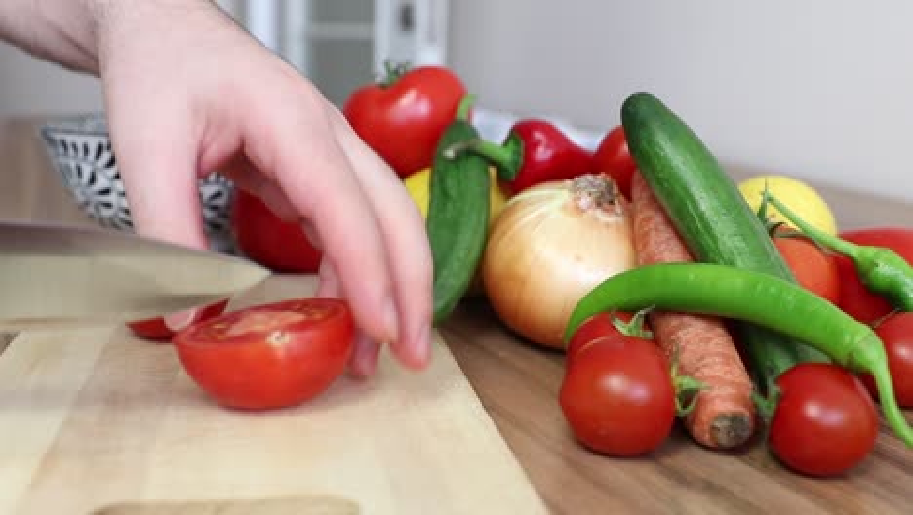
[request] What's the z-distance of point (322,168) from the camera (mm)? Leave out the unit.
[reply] 677
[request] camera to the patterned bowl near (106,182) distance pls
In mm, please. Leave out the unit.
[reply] 995
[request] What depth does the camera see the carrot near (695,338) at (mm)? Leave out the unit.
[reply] 722
